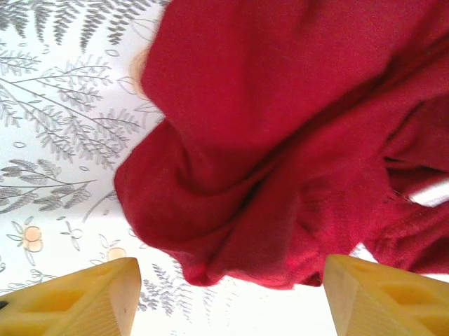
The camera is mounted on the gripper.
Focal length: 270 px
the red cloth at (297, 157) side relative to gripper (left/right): Right
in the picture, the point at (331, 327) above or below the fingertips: Below
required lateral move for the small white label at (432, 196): Right
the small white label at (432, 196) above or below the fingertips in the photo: Above
